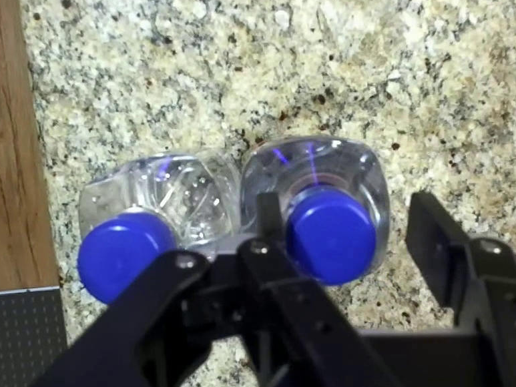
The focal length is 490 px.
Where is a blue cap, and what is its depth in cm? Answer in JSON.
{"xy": [127, 254], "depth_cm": 15.8}
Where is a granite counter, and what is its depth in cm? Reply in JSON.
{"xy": [497, 72], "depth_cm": 32.7}
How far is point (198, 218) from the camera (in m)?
0.192
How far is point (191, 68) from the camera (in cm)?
33.0
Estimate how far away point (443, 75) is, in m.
0.328
